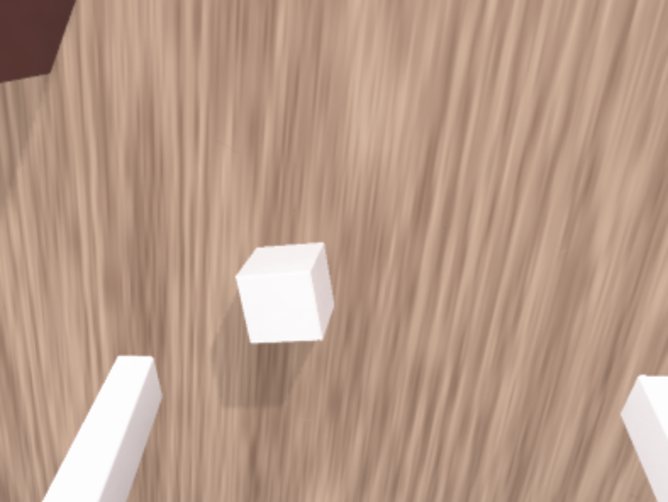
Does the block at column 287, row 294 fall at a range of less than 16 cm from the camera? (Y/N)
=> N
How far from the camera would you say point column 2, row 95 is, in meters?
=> 0.245 m.
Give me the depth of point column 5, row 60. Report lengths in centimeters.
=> I'd say 20.6 cm.
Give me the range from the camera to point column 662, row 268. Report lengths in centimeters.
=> I'd estimate 22.7 cm.
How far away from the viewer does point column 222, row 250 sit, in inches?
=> Looks like 10.1 in.
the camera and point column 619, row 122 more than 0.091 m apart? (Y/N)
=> Y
